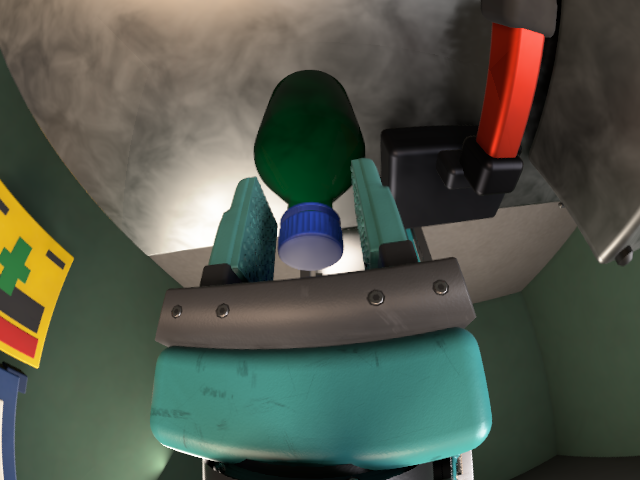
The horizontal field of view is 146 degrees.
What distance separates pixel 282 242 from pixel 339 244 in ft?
0.07

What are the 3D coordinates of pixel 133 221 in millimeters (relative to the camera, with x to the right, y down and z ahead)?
(-305, -30, 333)

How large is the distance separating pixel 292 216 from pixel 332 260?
26mm

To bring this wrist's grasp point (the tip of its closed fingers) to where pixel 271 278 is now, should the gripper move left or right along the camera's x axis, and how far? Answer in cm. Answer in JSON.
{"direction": "left", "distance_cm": 1.9}

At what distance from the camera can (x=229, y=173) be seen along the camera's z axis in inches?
11.05

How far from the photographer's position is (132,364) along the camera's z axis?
4.677 ft

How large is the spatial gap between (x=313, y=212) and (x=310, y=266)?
0.03m

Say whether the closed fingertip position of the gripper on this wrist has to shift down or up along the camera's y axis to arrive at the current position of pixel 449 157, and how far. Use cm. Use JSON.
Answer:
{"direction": "up", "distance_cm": 5.0}

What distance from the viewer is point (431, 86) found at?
0.20 metres

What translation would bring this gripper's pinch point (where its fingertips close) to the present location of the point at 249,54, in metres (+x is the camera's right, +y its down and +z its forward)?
(-0.057, -0.141, 0.045)

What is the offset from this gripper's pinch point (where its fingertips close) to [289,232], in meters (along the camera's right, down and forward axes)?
(-0.007, 0.020, -0.031)

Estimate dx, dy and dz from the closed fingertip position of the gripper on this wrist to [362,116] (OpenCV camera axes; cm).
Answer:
(4.8, -10.2, 10.2)

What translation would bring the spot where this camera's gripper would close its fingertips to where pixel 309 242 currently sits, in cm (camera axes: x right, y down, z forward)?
(0.1, 2.4, -3.1)

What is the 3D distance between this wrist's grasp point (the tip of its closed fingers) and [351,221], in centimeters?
23.4

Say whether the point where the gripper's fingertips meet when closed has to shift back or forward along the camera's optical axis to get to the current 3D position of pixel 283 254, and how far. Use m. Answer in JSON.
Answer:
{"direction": "back", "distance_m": 0.025}

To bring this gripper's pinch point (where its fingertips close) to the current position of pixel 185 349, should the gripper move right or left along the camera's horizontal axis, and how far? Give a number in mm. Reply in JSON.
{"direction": "left", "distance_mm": 35}

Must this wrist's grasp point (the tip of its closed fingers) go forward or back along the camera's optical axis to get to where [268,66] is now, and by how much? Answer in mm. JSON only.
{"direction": "forward", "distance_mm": 57}

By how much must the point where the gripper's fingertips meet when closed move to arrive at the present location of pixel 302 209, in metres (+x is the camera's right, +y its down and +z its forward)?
(-0.002, 0.010, -0.024)

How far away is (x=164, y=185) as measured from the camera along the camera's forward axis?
0.28m

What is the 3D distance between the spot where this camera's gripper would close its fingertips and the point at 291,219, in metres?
0.03
